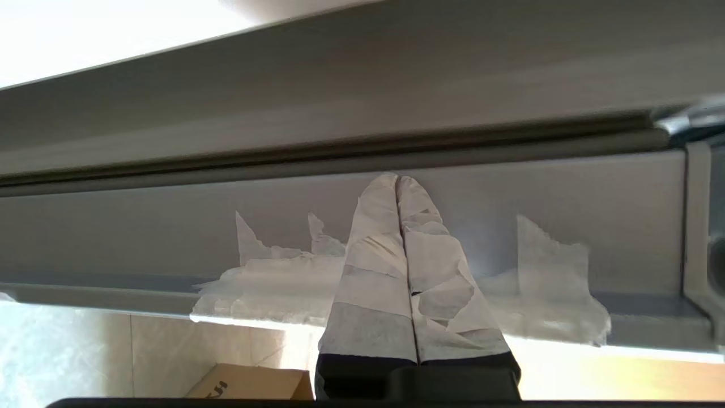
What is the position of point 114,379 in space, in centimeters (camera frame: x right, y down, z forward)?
(-75.8, 53.8, 115.6)

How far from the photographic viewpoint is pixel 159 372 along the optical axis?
51.43 inches

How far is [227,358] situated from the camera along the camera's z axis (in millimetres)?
1627

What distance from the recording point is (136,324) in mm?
1247

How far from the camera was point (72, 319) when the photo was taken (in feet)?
3.497

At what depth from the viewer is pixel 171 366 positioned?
1.356 metres

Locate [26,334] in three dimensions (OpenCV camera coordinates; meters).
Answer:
(-0.854, 0.330, 0.962)

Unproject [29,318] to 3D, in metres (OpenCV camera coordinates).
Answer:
(-0.855, 0.292, 0.972)

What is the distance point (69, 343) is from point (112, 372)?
17.3cm

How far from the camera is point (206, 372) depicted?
1.506 meters

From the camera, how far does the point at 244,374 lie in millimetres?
1463

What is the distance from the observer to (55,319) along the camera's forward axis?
40.38 inches

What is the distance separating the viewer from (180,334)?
1413 mm
